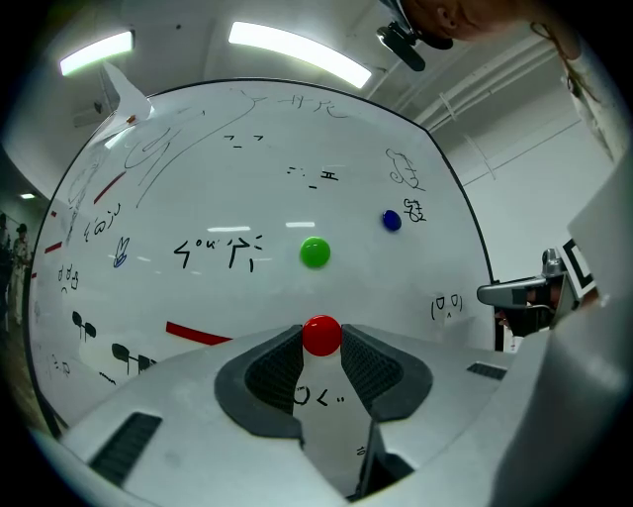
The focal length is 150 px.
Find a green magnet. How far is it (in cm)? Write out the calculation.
Pixel: (315, 249)
Edges: (315, 237), (315, 266)
Apparent size = 266 - 237 = 29 px
Physical size: about 2.9 cm
Depth = focal length * physical size / apparent size = 150 * 2.9 / 29 = 15.0 cm
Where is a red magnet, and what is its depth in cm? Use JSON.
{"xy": [321, 335], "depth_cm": 10.9}
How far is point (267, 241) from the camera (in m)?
0.143
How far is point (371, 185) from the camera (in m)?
0.202
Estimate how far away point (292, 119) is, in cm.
21.2
